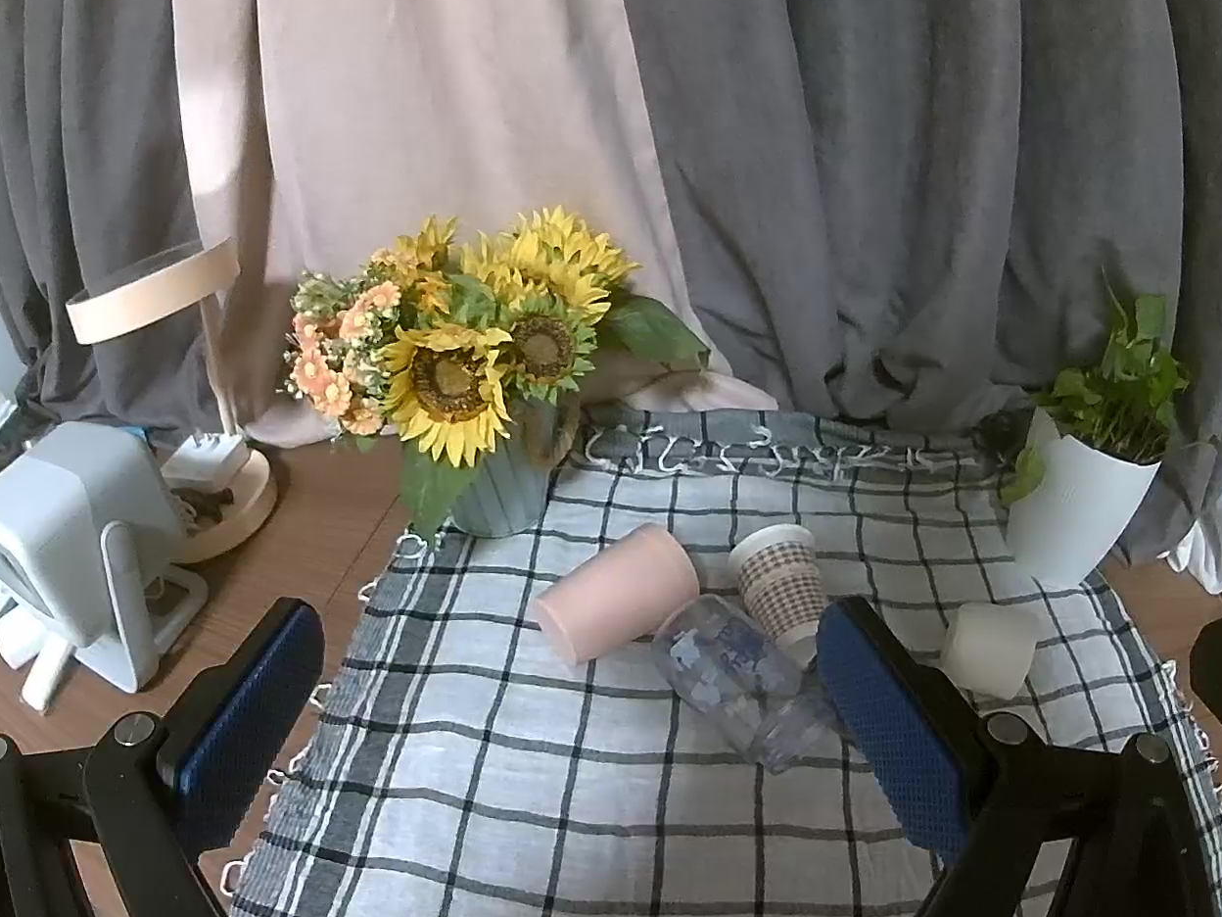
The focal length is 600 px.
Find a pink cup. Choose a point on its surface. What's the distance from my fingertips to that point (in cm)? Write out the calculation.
Where the fingertips would meet: at (568, 587), depth ≈ 13.1 cm
Pink cup: at (623, 595), depth ≈ 40.3 cm
Ahead = object depth - fingertip depth = 40.3 - 13.1 = 27.2 cm
Right of the fingertips ≈ 3.7 cm
Down from the fingertips ≈ 7.9 cm
Distance = √(ahead² + right² + down²) = √(27.2² + 3.7² + 7.9²) = 28.6 cm
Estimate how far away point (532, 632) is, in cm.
44.4
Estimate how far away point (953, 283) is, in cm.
43.5
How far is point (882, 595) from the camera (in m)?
0.446
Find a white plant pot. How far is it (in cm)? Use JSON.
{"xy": [1063, 528], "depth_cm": 38.8}
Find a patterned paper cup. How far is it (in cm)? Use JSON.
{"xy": [775, 568], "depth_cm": 41.0}
